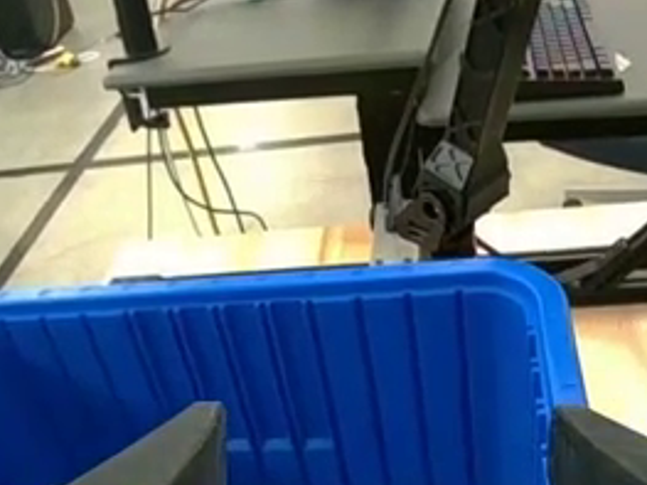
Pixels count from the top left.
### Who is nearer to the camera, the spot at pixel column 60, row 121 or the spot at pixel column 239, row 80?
The spot at pixel column 239, row 80.

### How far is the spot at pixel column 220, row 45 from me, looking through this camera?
Approximately 1.120 m.

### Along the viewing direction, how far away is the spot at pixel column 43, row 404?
Approximately 0.599 m.

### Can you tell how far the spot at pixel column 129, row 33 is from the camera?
Approximately 1.089 m.

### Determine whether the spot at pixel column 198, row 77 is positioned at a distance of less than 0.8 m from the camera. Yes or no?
No.

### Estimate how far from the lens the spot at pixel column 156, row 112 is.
Approximately 1.137 m.

